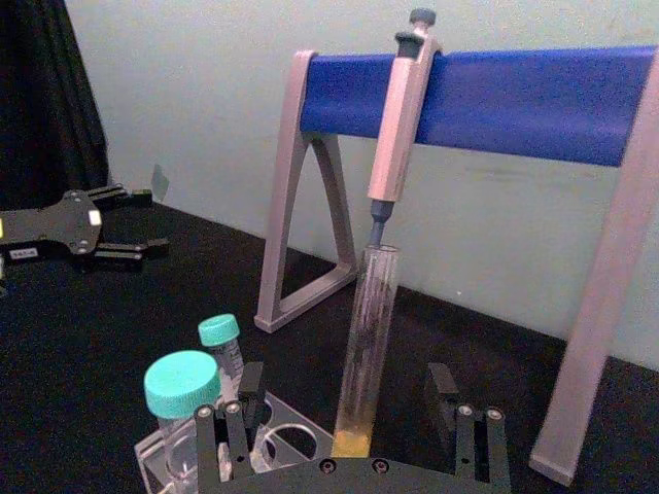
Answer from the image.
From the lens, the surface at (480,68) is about 0.280m away.
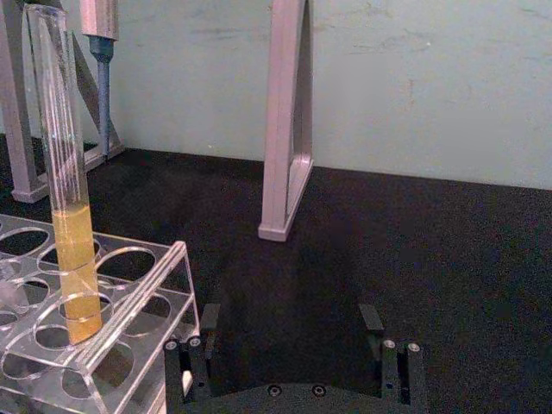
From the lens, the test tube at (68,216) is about 0.178m away.
